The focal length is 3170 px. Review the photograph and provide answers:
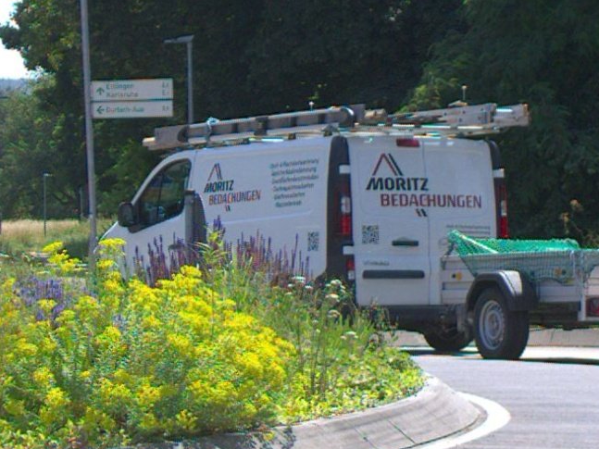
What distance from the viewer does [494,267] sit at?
2624 centimetres

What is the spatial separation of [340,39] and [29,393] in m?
45.7

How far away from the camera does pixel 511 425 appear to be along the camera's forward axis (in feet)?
56.1

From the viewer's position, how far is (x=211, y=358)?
13.9 meters

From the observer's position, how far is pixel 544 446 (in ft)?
52.2

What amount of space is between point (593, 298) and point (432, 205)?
3.00 meters

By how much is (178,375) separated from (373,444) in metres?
1.27

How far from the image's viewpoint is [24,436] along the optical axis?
13.7 metres

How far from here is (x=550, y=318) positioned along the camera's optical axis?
24968 millimetres

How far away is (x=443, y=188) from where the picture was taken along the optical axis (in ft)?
90.2

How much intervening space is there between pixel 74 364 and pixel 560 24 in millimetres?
39077

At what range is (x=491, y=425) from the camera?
54.8ft

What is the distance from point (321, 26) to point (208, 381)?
46.0 metres

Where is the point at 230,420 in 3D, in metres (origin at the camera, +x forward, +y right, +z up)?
(14.18, -0.31, -0.87)

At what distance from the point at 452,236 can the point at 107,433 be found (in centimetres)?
1397

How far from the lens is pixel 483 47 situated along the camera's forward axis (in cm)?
5314

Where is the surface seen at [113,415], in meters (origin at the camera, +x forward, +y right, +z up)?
(13.87, -0.81, -0.83)

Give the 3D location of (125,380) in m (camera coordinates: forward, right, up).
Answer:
(14.00, -0.77, -0.69)
